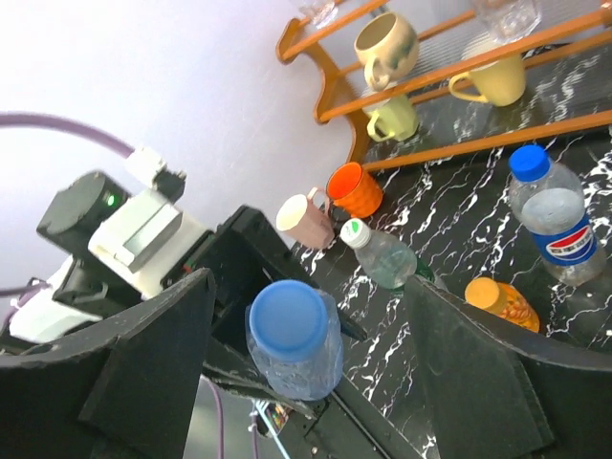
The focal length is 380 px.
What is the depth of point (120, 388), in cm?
7.9
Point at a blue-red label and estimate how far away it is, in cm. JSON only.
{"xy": [570, 248], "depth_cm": 39.5}
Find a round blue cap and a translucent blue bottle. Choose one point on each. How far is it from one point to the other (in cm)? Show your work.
Round blue cap: pixel (288, 319), depth ~ 15.7 cm
Translucent blue bottle: pixel (294, 339), depth ~ 15.4 cm
Gap in the image plane ~ 0.8 cm
Depth gap = 15.7 - 15.4 = 0.3 cm
Distance = sqrt(gap in the image plane**2 + depth gap**2) = sqrt(0.8**2 + 0.3**2) = 0.9 cm
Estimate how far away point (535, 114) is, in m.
0.63
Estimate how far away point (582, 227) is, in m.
0.38
